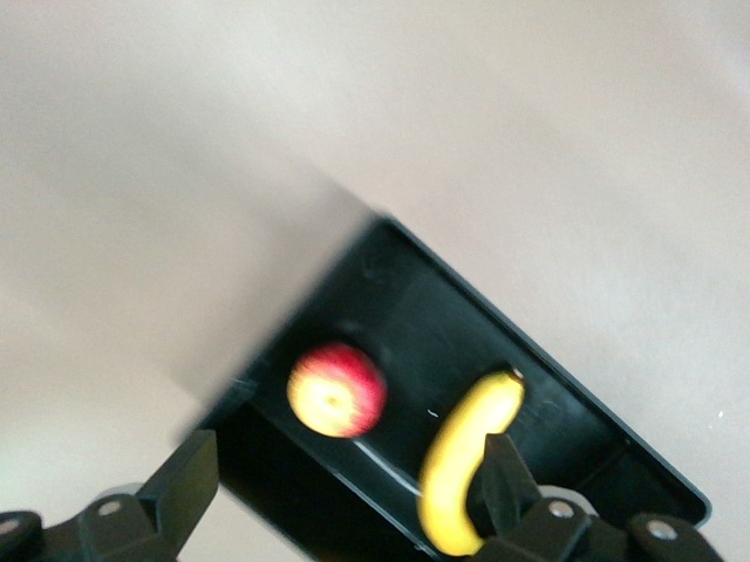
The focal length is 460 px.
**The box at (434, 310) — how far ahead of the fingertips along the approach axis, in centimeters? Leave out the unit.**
24.7

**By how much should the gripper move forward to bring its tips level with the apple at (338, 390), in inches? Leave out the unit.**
7.7

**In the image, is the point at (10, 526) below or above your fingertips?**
below

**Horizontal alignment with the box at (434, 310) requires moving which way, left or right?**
right

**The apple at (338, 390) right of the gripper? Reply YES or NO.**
NO

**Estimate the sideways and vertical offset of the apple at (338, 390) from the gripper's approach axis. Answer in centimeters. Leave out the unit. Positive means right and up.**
-2.2, -3.8

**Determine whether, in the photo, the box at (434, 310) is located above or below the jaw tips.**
above

